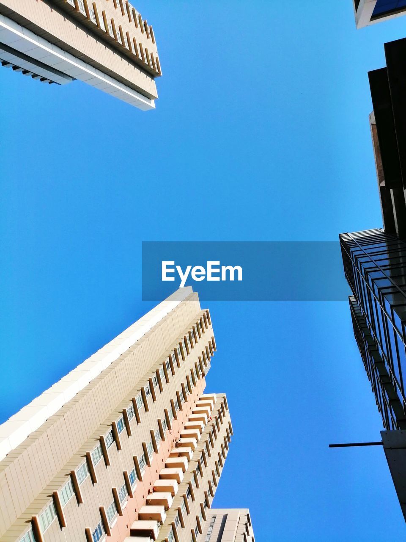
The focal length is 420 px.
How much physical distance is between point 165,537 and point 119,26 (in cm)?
6034

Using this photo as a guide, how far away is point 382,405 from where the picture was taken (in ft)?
110

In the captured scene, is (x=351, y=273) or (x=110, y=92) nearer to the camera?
(x=351, y=273)

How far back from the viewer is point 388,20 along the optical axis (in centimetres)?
2697

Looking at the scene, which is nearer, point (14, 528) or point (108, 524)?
point (14, 528)

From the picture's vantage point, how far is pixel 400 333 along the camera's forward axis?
17047 millimetres

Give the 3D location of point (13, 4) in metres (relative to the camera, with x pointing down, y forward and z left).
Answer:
(-22.58, 35.59, 16.06)

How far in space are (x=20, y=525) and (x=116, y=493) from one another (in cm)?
844

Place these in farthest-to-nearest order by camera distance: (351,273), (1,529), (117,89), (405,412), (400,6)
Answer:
(117,89) > (351,273) > (400,6) > (405,412) > (1,529)

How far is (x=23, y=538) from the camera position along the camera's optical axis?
54.9 feet

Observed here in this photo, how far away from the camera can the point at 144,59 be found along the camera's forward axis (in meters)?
67.5

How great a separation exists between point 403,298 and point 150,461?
22.3m

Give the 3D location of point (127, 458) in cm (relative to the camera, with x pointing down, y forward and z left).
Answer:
(1220, 2728, 491)

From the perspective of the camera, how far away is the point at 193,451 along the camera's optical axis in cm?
3984

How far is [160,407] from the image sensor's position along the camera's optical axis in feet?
114

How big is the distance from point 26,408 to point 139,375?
1102cm

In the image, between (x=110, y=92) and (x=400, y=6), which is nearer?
(x=400, y=6)

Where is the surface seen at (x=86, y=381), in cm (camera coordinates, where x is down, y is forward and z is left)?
(708, 2686, 749)

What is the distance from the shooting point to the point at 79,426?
23.5 meters

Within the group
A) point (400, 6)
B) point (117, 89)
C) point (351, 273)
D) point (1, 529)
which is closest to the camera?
point (1, 529)

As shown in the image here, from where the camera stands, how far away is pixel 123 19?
198 feet

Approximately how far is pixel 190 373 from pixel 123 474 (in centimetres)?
1854

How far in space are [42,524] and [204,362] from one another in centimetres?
3382
